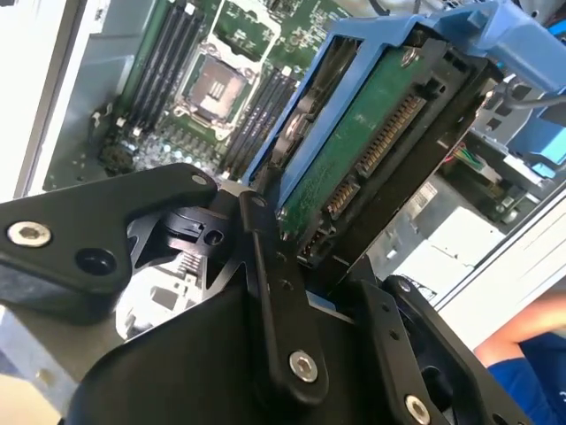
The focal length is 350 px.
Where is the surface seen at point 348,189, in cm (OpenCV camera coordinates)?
(1.9, -0.7, 10.0)

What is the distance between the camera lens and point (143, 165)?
44.5 cm

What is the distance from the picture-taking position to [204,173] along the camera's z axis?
10.9 centimetres

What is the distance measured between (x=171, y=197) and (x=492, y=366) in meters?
0.896

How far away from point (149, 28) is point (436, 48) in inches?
14.67

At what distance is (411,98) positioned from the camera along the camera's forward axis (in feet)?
0.293

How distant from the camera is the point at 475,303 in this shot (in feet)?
1.937

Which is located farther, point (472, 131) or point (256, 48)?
point (256, 48)

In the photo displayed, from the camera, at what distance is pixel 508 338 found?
2.515ft

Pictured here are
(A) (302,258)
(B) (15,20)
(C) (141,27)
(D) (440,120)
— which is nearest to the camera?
(D) (440,120)

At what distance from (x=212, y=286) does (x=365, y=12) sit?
375 millimetres

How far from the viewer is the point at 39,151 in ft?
0.935

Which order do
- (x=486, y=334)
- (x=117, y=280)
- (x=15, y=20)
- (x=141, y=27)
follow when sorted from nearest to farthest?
1. (x=117, y=280)
2. (x=141, y=27)
3. (x=15, y=20)
4. (x=486, y=334)

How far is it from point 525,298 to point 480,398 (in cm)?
63.1

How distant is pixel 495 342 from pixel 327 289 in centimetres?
84.1

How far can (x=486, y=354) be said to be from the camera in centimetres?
77.1

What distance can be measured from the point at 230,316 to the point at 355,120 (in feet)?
0.227

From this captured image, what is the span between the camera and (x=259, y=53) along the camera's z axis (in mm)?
383

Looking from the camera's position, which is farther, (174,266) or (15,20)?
(15,20)

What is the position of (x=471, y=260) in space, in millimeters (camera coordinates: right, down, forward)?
(185, 44, 340)

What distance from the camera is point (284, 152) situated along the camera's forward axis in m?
0.158

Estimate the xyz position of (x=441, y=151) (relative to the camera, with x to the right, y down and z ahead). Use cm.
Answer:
(4.1, -1.6, 9.0)

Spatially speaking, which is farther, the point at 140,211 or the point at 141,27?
the point at 141,27
